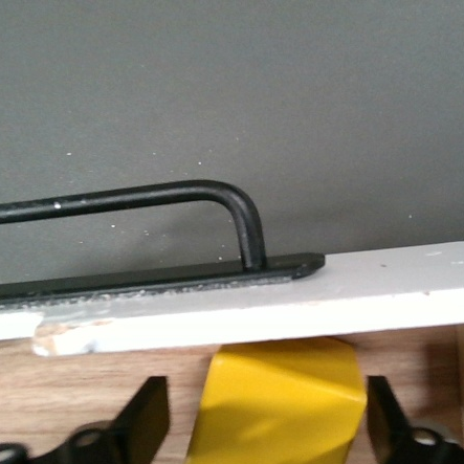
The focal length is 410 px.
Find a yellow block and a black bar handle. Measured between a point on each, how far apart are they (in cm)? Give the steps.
Yellow block: pixel (281, 409), depth ≈ 12.7 cm
Black bar handle: pixel (225, 194), depth ≈ 13.0 cm
Difference across the image ≈ 7.0 cm
Depth difference = 13.0 − 12.7 = 0.3 cm
Straight-line distance = √(difference across the image² + depth difference²) = √(7.0² + 0.3²) = 7.0 cm
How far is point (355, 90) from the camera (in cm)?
26.3
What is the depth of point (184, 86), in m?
0.27
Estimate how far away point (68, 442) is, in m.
0.11
